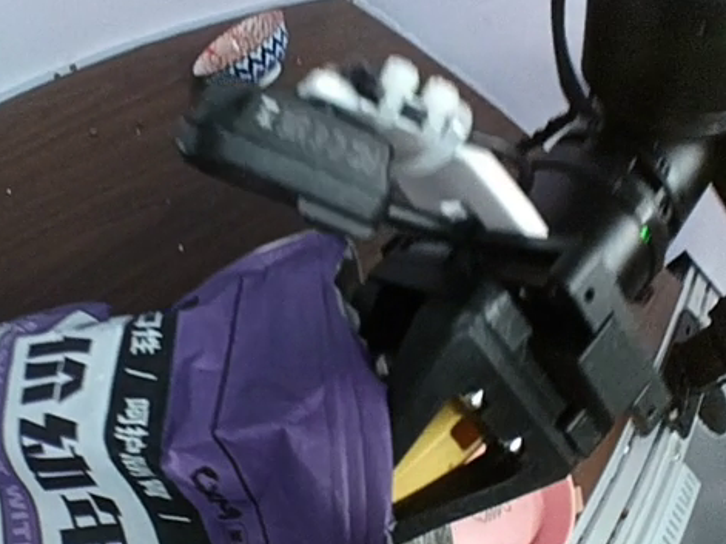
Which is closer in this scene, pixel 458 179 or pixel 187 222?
pixel 458 179

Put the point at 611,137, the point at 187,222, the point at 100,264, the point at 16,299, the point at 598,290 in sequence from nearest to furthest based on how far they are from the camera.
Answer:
the point at 598,290
the point at 611,137
the point at 16,299
the point at 100,264
the point at 187,222

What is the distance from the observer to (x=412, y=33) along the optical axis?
0.814 metres

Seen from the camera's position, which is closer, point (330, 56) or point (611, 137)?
point (611, 137)

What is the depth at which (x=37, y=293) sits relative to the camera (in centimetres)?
35.7

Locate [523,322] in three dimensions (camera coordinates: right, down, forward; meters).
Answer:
(0.039, 0.012, 0.122)

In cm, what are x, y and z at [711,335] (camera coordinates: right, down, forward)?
(39.6, 6.1, 49.7)

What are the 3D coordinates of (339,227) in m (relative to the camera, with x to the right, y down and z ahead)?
(-0.006, -0.011, 0.126)

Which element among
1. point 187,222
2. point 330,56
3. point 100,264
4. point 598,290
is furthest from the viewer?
point 330,56

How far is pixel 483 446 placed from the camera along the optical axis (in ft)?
0.474

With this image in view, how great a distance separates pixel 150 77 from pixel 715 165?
1.835ft

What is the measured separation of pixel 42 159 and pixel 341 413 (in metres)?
0.458

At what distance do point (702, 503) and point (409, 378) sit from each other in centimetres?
54.1

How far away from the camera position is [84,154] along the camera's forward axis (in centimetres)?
44.8

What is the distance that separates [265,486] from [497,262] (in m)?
0.082

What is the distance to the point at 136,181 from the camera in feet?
1.474

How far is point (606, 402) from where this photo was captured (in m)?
0.121

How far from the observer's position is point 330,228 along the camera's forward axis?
127 mm

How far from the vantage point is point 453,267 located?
5.58 inches

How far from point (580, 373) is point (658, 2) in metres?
0.093

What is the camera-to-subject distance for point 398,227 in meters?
0.144

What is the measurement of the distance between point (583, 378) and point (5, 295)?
0.408m

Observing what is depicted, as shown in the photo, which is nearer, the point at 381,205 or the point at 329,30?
the point at 381,205
